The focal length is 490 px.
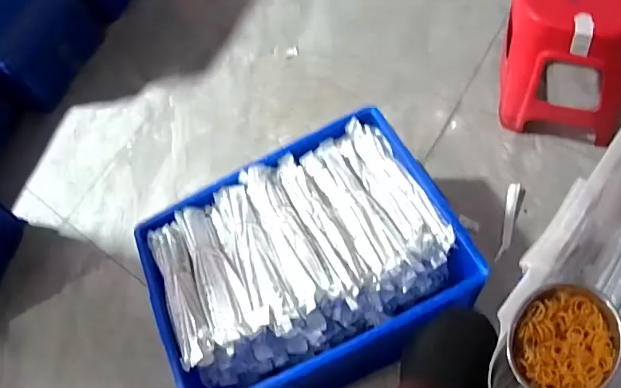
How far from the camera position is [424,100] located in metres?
1.20

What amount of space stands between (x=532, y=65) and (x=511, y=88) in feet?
0.30

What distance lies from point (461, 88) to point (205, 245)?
76.4cm

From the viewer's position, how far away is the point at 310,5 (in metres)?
1.49

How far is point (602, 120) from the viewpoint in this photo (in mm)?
973

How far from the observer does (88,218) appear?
1251mm

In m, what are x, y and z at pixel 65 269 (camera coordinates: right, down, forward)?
(-0.639, 0.192, 1.163)

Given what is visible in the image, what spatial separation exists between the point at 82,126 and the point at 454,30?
1.17 metres

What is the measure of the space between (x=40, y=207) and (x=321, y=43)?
0.96 meters

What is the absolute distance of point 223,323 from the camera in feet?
2.52

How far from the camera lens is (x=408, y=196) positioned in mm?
832

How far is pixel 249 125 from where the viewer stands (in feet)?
4.20

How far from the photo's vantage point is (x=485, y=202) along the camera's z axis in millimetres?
1020

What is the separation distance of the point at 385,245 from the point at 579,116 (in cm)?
59.4

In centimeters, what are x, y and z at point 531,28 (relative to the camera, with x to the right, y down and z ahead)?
(45.2, -34.1, 88.6)

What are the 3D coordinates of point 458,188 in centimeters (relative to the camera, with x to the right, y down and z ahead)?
(33.2, -1.6, 106.5)

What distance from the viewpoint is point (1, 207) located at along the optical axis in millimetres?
1211

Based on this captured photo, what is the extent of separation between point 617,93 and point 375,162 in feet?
1.93
